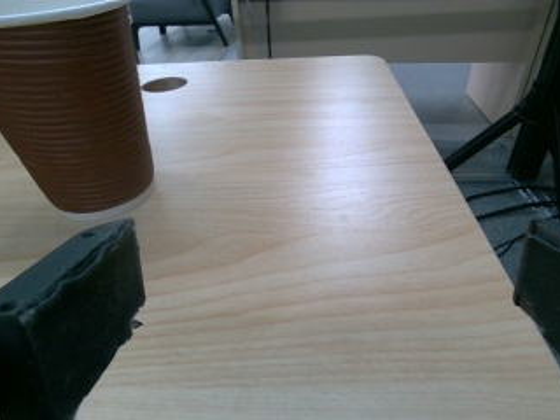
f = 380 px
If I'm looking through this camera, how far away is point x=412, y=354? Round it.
14 centimetres
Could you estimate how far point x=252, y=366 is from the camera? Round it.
14 centimetres
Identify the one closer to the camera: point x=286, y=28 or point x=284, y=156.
point x=284, y=156
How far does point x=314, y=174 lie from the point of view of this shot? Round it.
25 centimetres
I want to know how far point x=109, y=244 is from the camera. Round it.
8 centimetres
